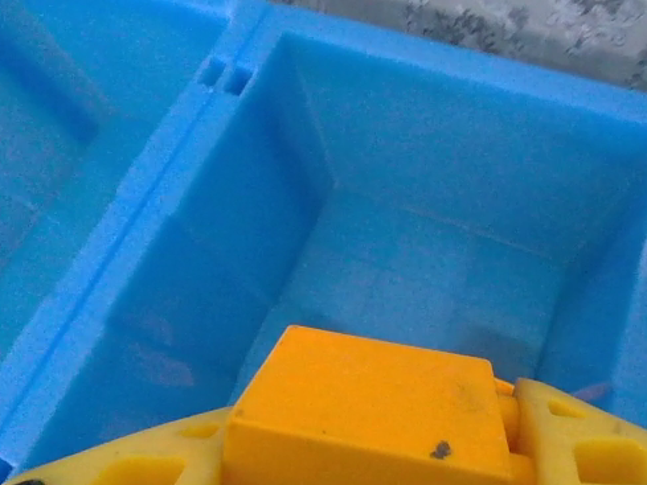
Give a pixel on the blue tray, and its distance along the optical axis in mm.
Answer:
(467, 175), 212 mm

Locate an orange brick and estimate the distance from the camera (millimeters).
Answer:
[361, 432], 64 millimeters

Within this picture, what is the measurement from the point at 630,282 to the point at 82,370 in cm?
15.3

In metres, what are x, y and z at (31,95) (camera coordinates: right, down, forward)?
(-0.151, -0.076, 0.276)

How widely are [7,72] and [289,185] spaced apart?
153 millimetres

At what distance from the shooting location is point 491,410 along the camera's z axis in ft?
0.233

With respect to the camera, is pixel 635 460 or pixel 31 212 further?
pixel 31 212

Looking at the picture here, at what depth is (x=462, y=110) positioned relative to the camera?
0.177 m

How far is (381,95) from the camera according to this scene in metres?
0.189

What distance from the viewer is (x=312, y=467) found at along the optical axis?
64 millimetres

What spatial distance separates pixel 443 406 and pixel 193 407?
17.1cm

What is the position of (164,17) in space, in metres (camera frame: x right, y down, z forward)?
(-0.063, -0.090, 0.209)

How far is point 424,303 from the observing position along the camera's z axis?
0.246 metres

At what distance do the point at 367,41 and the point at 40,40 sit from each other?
180 millimetres

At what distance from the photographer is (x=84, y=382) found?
0.152 m

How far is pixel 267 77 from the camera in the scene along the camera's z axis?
0.183 metres

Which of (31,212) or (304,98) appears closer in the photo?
(304,98)

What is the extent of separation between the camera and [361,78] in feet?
0.609
